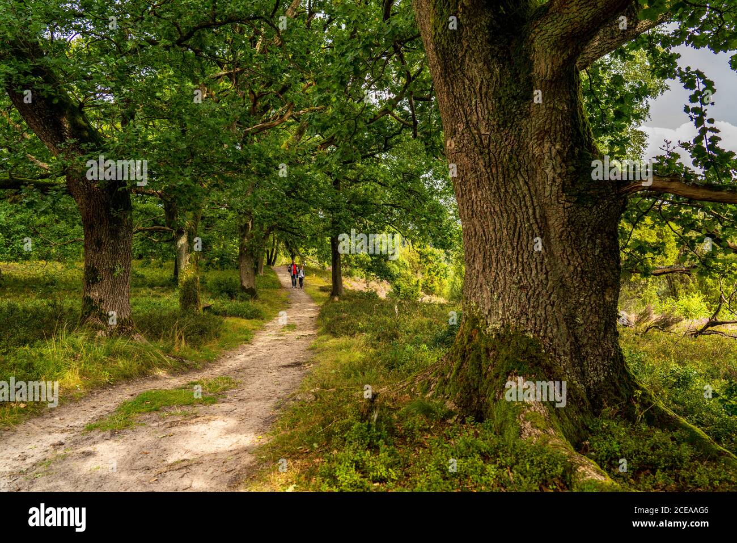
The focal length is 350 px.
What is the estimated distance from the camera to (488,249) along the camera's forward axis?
4.41 meters

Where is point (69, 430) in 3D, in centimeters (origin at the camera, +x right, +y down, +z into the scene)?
(-431, 230, 512)

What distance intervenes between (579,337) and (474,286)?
133 cm

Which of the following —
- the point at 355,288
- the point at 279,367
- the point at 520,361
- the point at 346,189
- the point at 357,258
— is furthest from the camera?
the point at 355,288

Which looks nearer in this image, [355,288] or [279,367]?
[279,367]

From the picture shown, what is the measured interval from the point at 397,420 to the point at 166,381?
19.0 feet

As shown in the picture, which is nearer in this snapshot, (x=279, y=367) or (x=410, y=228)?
(x=279, y=367)

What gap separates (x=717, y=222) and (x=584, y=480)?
4491mm

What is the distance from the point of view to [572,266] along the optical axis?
13.5 feet

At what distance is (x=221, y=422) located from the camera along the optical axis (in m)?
5.67

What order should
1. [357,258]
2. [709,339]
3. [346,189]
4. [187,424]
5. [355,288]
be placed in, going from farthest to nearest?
1. [355,288]
2. [357,258]
3. [346,189]
4. [709,339]
5. [187,424]

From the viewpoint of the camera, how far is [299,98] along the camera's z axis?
10680 mm

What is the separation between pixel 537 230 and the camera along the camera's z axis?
415cm

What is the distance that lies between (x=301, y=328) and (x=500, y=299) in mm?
12164

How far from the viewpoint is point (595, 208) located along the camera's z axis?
13.3ft

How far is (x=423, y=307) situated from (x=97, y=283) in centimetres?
1268

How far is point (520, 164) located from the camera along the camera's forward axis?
418 cm

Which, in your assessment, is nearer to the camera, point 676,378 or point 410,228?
point 676,378

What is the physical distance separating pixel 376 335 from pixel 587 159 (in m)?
7.85

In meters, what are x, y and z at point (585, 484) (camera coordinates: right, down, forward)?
(1.85, 1.81, 3.02)

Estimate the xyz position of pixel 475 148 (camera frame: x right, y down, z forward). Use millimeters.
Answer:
(1315, -1499, 4344)

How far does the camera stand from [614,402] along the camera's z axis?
4.22 m

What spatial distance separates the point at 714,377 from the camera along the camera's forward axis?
840cm
